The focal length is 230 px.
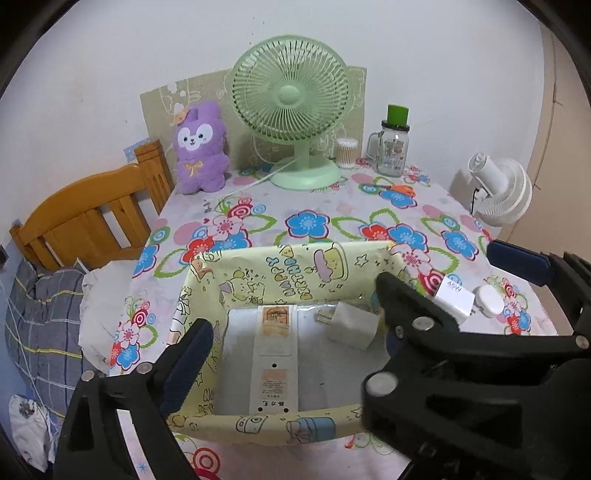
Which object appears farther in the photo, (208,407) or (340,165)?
(340,165)

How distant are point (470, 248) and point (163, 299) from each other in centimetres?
52.2

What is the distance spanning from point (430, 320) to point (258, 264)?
0.549 feet

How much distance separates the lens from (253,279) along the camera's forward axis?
22.2 centimetres

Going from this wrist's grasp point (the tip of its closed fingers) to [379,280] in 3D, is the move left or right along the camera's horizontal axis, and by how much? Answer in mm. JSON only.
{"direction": "right", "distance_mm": 39}

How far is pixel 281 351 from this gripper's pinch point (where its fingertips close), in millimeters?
92

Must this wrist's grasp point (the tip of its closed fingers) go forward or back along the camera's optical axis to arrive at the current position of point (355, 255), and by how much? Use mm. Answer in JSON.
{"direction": "forward", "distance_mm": 79}

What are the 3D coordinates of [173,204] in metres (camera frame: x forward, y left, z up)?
(0.469, 0.294, 0.127)

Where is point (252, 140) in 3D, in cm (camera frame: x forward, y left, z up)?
(53.2, 12.0, 30.8)

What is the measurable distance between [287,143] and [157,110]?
14.71 inches

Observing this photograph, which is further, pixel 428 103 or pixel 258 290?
pixel 428 103

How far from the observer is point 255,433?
98mm

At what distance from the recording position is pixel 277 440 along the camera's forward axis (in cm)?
9.9

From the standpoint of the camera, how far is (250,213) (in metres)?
0.421

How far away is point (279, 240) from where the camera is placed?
0.360 m

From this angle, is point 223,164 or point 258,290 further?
point 223,164

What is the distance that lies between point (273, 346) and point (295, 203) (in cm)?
30.1

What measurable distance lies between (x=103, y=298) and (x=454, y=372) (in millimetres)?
556

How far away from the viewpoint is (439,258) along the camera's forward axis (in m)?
0.318

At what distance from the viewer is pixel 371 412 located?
0.150 feet

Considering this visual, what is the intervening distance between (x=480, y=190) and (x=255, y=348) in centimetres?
85.4

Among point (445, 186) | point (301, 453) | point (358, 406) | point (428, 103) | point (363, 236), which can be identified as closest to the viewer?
point (358, 406)

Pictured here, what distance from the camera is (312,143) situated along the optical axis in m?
0.572

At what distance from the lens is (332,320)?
0.209m

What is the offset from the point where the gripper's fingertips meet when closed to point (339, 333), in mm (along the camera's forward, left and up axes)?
(86, -42, -41)

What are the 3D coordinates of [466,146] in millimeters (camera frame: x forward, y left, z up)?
(614, -648, 428)

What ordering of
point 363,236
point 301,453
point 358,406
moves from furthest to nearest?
1. point 363,236
2. point 301,453
3. point 358,406
